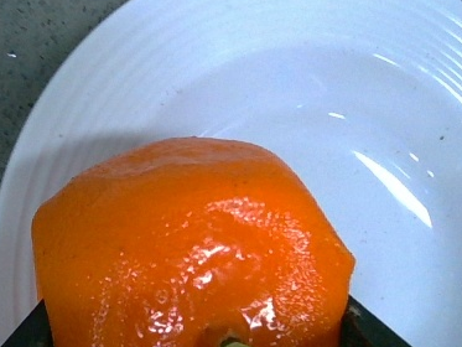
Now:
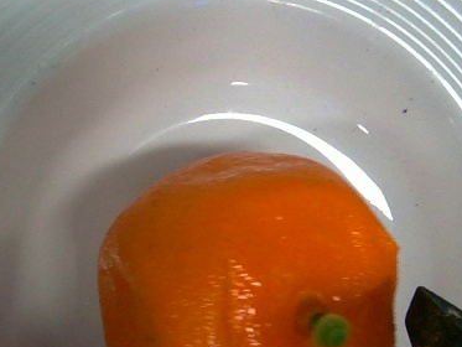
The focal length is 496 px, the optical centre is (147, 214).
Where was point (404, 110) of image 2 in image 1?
[441, 137]
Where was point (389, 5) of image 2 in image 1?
[433, 52]
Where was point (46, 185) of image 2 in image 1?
hidden
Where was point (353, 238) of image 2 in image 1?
moved
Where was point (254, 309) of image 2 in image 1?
moved
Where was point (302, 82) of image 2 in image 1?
[361, 111]
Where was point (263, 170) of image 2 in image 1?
moved
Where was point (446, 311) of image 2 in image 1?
on the gripper
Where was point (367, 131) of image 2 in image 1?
[410, 153]
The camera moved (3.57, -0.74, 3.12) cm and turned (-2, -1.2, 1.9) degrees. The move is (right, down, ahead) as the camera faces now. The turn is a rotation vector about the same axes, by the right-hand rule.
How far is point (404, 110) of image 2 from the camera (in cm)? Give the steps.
In image 1: (441, 137)
Lens distortion: small
Corrected for the turn = (441, 137) rotated by (2, 1.2, -1.9) degrees = (454, 108)
Parallax in x = 454 - 404 = 50 px
Pixels from centre = 454 - 147 = 307 px
Depth = (focal length * move right - pixels from centre * move ahead) / parallax = (496 * 3.57 - 307 * 3.12) / 50 = (1770.72 - 957.84) / 50 = 812.88 / 50 = 16.3 cm
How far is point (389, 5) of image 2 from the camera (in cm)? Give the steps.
In image 1: (433, 52)
Lens distortion: small
Corrected for the turn = (433, 52) rotated by (2, 1.2, -1.9) degrees = (445, 21)
Parallax in x = 445 - 389 = 56 px
Pixels from centre = 445 - 147 = 298 px
Depth = (focal length * move right - pixels from centre * move ahead) / parallax = (496 * 3.57 - 298 * 3.12) / 56 = (1770.72 - 929.76) / 56 = 840.96 / 56 = 15.0 cm
